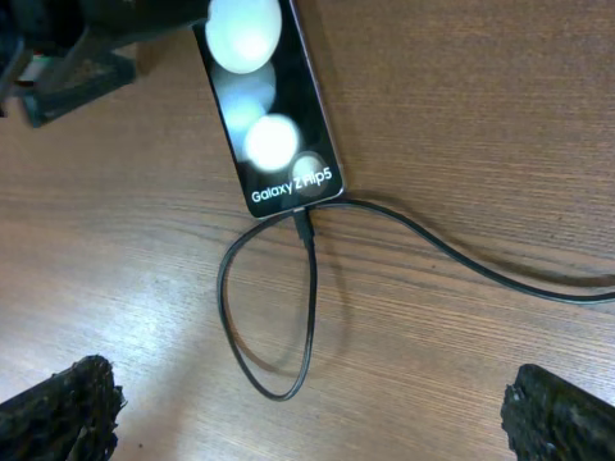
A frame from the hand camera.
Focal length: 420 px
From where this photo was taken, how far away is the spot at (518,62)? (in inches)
The camera is 8.1 inches from the spot at (518,62).
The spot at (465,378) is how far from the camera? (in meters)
Close to 0.250 meters.
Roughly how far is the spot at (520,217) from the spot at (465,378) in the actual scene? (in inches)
About 4.1 inches.
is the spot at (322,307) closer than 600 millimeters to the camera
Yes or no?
yes
